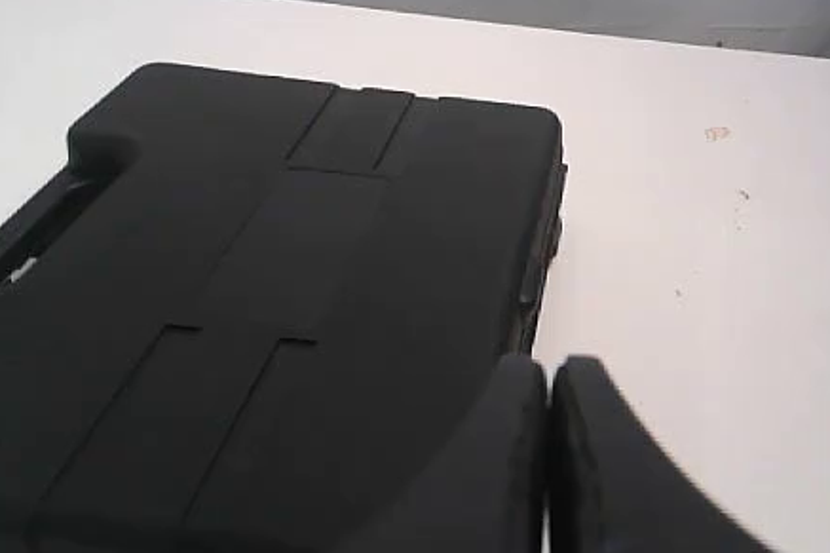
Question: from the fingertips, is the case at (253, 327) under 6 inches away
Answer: No.

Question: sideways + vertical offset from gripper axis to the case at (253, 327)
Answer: Left by 3.5 inches, down by 2.6 inches.

